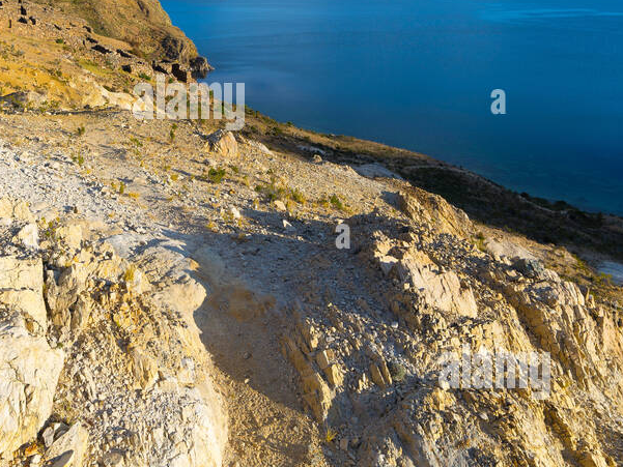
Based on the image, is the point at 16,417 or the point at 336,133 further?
the point at 336,133

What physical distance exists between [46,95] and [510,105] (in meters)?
50.6

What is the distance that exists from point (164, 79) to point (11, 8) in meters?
15.8

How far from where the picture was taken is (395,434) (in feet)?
22.7

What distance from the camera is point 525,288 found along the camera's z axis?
931 centimetres

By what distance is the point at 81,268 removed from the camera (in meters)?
6.47

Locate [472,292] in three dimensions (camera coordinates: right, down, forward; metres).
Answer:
(2.23, 0.78, 8.64)

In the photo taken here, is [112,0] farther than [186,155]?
Yes

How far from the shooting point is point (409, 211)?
1390 centimetres

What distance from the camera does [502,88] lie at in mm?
65095

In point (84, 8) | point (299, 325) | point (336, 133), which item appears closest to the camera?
point (299, 325)

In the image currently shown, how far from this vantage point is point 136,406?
19.9 feet

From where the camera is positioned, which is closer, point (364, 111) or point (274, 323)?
point (274, 323)

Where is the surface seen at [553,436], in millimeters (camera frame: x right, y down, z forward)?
(2817, 2412, 7768)

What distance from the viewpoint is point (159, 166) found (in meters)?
11.9

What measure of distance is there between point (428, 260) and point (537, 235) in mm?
16900

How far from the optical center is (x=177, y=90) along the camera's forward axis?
37.4 m

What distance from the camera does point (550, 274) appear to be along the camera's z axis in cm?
1006

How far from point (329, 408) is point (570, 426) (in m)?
3.09

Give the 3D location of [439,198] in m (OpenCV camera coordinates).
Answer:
(3.08, -1.05, 14.34)

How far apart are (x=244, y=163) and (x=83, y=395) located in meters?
9.13

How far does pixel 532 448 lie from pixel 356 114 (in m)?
47.5

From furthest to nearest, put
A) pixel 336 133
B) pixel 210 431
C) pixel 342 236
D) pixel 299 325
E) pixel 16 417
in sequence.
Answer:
1. pixel 336 133
2. pixel 342 236
3. pixel 299 325
4. pixel 210 431
5. pixel 16 417
